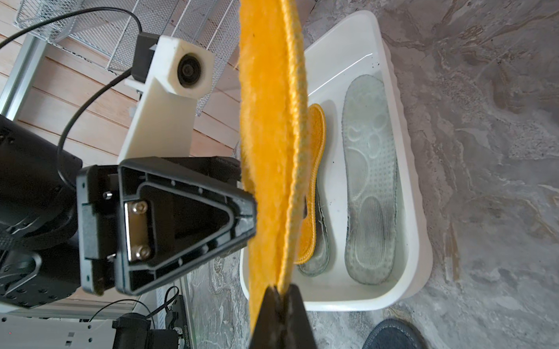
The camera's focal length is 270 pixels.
Could you estimate how far pixel (2, 322) is from the camera? Use cm. Just the number.
35.8
I'd like to know how much farther pixel (358, 202) is than pixel (283, 304) from where the camera is. Use cm. Just the number.
25.7
Checking: how far is pixel (166, 75) from my camera right now? Use cm. Just the number.
14.9
How far into the scene is pixel (155, 265), counting from the camera? Use cm. Just the number.
13.1
